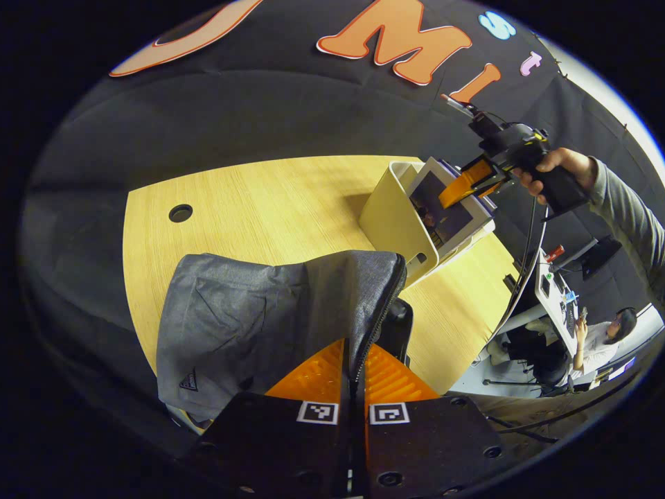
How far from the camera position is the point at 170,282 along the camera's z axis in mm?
318

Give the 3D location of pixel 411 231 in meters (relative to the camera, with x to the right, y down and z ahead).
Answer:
(0.150, -0.041, 0.405)

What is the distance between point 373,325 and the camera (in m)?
0.128

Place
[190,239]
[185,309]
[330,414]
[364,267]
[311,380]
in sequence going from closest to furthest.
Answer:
[330,414] → [311,380] → [364,267] → [185,309] → [190,239]

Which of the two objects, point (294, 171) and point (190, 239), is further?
point (294, 171)

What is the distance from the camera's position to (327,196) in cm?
56.5

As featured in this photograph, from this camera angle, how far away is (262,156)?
54.3 centimetres

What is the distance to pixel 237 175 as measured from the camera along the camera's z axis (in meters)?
0.509

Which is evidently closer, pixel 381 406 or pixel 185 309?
pixel 381 406

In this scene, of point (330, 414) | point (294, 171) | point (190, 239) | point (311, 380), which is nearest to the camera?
point (330, 414)

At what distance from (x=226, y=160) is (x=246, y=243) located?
0.278 meters

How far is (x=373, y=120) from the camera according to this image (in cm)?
55.8

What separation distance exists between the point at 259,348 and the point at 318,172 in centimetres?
53.7

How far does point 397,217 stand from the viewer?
0.429m

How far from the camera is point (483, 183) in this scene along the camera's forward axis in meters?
0.268

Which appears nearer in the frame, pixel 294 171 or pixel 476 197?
pixel 476 197

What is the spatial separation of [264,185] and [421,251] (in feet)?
1.337

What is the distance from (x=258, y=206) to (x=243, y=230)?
8.3 cm

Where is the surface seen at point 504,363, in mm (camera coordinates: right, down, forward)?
(1546, 1188, 1304)

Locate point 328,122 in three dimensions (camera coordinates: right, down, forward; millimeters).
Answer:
(-18, -391, 512)

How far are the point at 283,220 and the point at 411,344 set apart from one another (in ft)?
1.330

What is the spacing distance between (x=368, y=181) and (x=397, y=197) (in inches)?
11.07

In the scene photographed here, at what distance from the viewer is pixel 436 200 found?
14.44 inches
